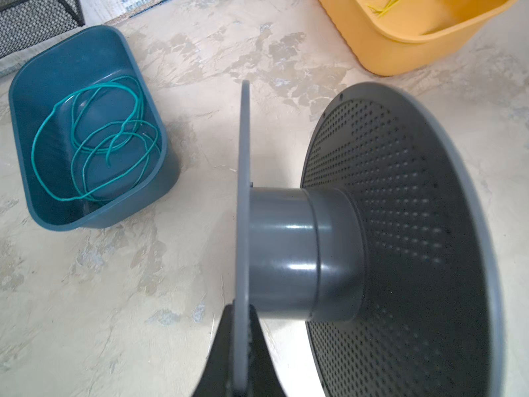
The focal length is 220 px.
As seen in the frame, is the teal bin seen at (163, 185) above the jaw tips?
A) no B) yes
B
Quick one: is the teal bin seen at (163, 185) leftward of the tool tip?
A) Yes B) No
A
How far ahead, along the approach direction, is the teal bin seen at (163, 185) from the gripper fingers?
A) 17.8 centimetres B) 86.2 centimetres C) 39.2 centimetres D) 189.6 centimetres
A
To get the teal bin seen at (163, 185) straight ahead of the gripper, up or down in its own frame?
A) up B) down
B
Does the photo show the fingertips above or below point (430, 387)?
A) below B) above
B
